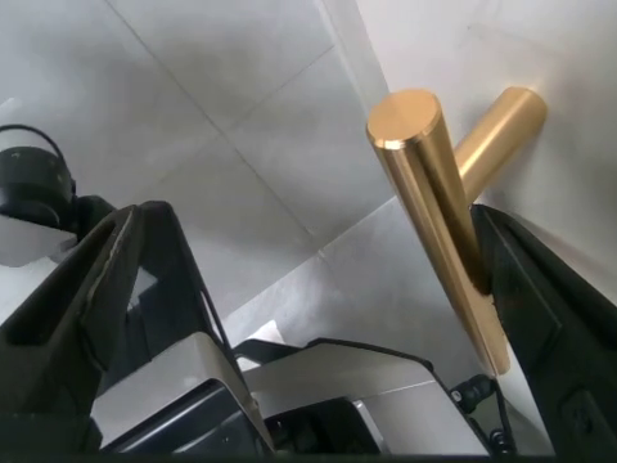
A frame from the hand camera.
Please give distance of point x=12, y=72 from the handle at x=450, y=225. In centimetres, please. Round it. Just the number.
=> 56
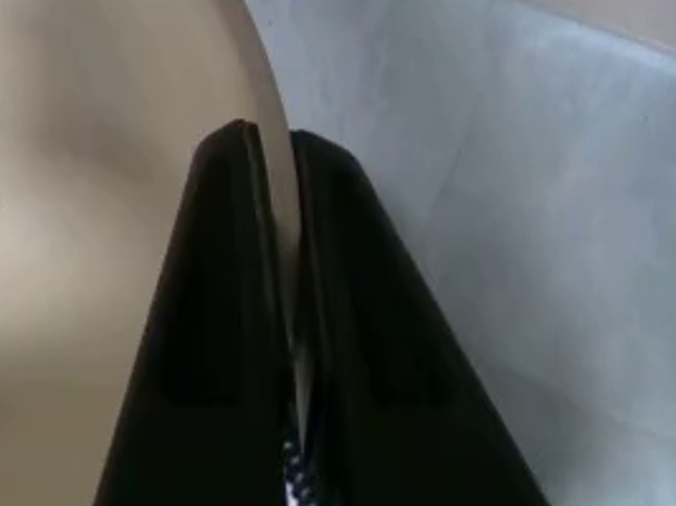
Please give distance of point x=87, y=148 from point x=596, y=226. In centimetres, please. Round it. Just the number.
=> 54
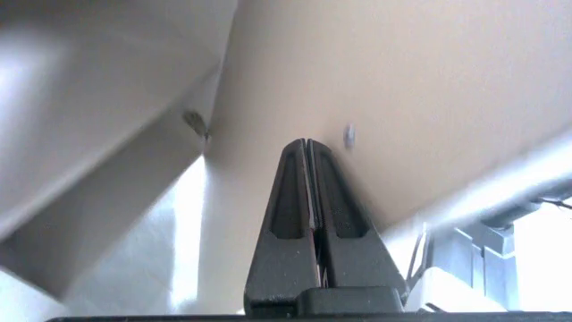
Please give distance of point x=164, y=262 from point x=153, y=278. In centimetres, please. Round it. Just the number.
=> 4
